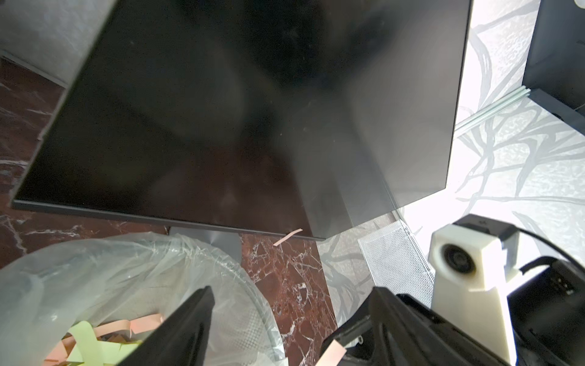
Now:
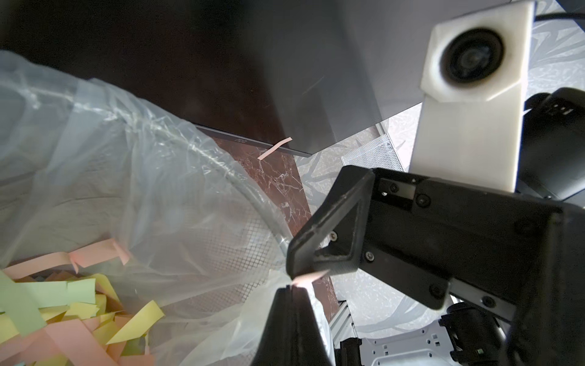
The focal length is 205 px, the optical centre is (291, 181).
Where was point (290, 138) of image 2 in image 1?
[300, 229]
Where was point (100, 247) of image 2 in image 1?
[150, 319]
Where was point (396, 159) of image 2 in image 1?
[414, 244]
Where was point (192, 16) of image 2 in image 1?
[228, 185]
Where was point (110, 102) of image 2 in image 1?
[182, 245]
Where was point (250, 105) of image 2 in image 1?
[264, 214]
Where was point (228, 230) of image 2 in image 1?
[233, 316]
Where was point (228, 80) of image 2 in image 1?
[248, 204]
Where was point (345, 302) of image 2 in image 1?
out of view
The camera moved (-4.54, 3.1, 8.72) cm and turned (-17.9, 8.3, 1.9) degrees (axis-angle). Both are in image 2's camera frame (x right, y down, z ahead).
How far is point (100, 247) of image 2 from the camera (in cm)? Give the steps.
Match in image 1: (150, 319)
Lens distortion: small, but non-square pixels can throw off triangulation
Depth ≈ 16.8 cm
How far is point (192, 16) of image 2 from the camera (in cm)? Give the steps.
Match in image 1: (228, 185)
Lens distortion: small, but non-square pixels can throw off triangulation
Depth ≈ 12.5 cm
